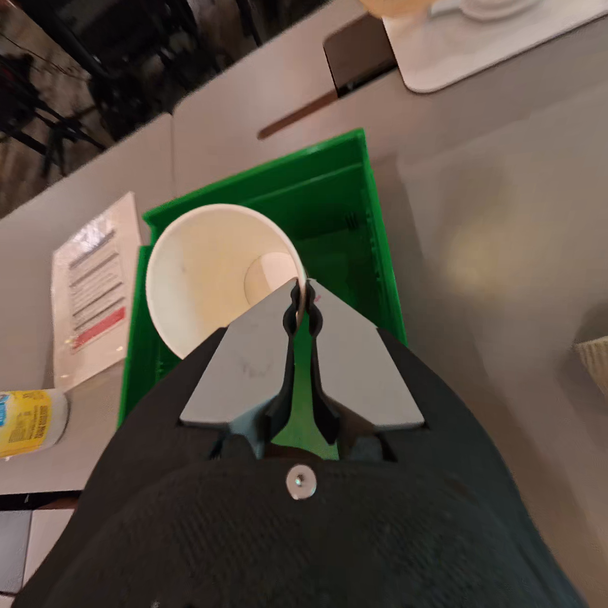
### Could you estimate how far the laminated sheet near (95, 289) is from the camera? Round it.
Looks like 42 centimeters.

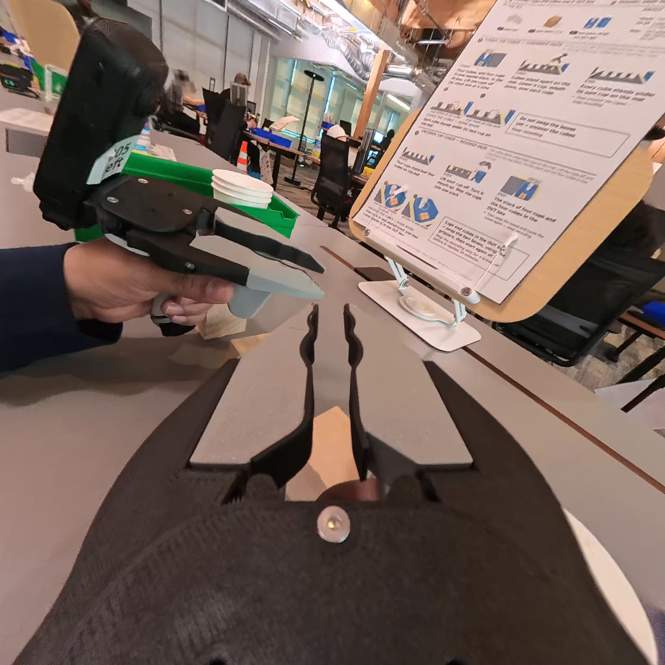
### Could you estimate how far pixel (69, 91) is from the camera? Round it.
Looks like 14 centimeters.

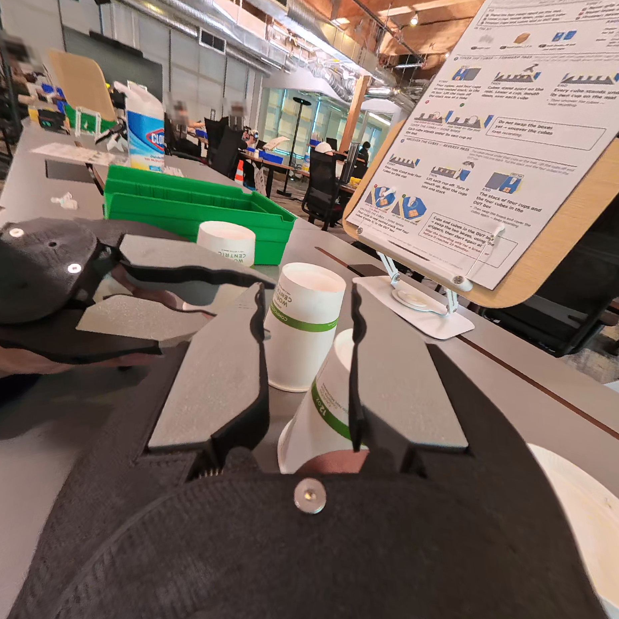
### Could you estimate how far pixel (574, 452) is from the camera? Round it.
Looks like 30 centimeters.

